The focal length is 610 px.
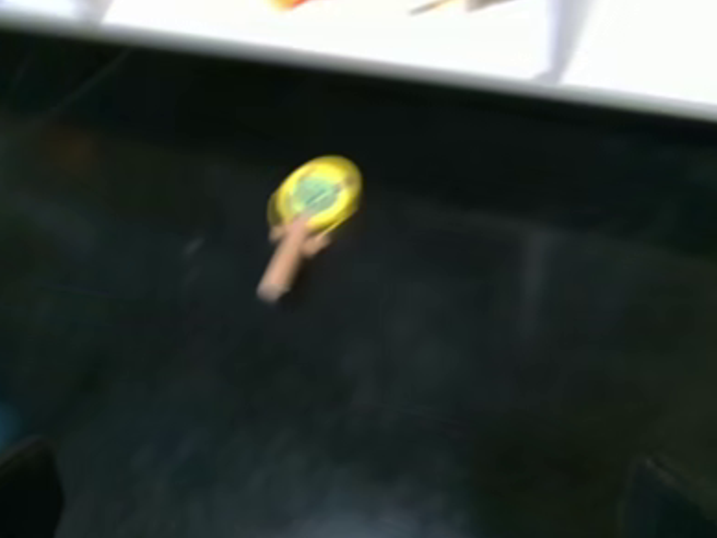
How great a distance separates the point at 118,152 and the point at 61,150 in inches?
2.18

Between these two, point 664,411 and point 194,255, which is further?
point 194,255

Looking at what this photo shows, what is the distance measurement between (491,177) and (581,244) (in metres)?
0.072

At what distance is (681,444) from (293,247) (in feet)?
0.806

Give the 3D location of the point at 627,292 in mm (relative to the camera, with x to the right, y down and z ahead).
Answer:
(155, 13, 350)

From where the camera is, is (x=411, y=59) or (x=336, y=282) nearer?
(x=411, y=59)

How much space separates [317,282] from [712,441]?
0.778 feet

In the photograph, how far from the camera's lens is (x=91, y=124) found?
0.494m

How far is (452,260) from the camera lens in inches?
14.98

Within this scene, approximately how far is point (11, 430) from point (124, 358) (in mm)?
88

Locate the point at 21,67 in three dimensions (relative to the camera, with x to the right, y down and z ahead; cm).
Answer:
(-30.7, -18.4, 54.0)

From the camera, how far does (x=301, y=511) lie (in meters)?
0.337

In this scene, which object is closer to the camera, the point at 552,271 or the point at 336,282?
the point at 552,271

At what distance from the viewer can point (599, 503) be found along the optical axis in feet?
1.015

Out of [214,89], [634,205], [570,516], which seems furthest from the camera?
[214,89]

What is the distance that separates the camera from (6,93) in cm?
53.1

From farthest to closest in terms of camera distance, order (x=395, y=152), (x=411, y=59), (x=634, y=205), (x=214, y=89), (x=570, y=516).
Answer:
(x=214, y=89) > (x=395, y=152) > (x=634, y=205) > (x=411, y=59) > (x=570, y=516)

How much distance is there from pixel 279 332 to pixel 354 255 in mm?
70

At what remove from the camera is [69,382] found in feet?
1.314

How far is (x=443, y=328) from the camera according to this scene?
14.31 inches

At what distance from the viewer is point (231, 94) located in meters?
0.473

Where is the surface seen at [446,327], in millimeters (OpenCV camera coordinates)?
(53, 35, 363)

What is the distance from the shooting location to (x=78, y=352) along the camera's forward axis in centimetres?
40.9
